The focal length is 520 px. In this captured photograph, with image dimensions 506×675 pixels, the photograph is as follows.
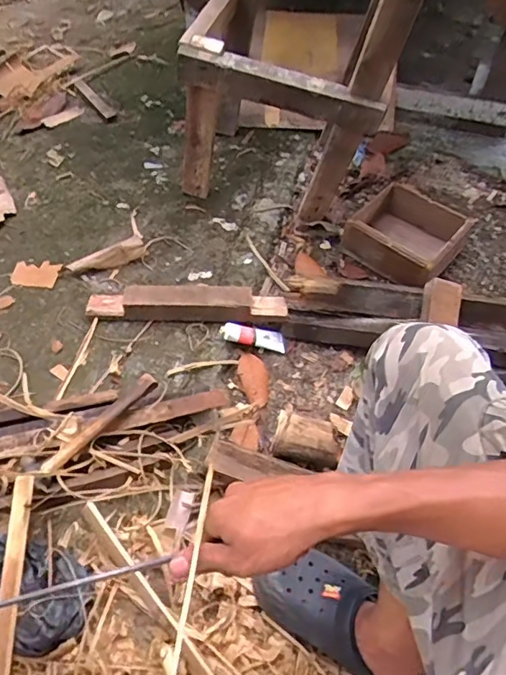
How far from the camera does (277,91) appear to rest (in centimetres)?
98.3

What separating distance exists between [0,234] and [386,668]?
1123mm

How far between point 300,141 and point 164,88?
0.438 metres

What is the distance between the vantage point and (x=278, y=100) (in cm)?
101.9

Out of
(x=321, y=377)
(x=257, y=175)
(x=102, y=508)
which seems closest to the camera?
(x=102, y=508)

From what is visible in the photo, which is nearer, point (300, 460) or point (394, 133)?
point (300, 460)

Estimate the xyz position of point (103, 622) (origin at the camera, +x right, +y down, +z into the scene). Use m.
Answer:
(-0.208, 0.397, 0.731)

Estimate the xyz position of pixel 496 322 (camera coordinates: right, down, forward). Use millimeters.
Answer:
(507, -32, 1091)

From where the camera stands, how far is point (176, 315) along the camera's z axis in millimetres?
1050

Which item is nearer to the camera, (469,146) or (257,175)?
(257,175)

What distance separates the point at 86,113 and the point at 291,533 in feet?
4.667

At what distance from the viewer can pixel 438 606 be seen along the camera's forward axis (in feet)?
1.531

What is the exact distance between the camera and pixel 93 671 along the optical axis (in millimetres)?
690

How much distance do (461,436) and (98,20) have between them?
6.241ft

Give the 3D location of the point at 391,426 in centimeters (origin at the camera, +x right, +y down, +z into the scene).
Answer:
(13.9, 8.9, 52.6)

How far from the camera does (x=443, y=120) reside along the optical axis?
5.358ft

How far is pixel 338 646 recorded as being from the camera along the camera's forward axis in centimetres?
71.7

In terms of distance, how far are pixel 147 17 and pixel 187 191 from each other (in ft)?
2.963

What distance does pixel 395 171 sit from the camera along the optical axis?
1.516 meters

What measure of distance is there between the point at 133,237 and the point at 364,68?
0.582m

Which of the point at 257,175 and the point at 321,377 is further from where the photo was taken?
the point at 257,175

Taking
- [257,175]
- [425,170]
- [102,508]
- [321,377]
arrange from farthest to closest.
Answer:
1. [425,170]
2. [257,175]
3. [321,377]
4. [102,508]

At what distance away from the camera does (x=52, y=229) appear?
3.950ft
